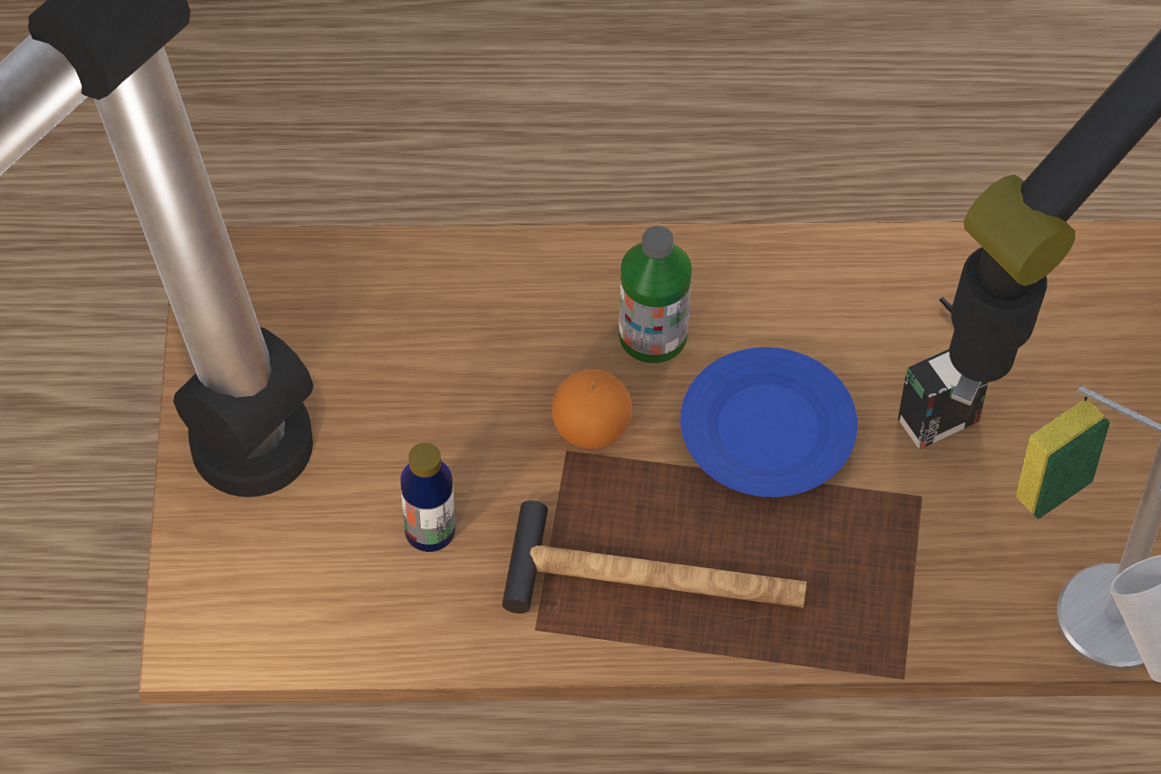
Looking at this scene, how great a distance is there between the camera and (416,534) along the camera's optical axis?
2.84 meters

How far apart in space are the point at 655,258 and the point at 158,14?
2.045ft

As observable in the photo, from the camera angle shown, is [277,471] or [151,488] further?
[151,488]

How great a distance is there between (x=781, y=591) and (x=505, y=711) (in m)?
0.97

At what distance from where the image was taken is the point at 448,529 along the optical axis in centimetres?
284.3

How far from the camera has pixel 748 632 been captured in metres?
2.81

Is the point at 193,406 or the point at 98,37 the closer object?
the point at 98,37

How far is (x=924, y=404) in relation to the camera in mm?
2865

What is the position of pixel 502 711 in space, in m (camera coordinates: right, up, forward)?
(-0.098, -0.406, 3.713)

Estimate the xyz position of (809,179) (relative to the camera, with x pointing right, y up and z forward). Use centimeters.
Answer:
(32.1, 29.0, 416.5)

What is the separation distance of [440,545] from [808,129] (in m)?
1.52

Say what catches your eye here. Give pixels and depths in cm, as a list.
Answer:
- plate (768,421): 293.8 cm
- box (934,401): 285.9 cm

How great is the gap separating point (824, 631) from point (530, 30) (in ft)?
5.57

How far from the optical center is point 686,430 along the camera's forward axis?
114.92 inches

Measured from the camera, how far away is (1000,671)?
9.170 feet

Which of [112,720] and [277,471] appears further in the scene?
[112,720]

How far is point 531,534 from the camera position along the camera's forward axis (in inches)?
111.85

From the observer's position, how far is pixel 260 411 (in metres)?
2.80
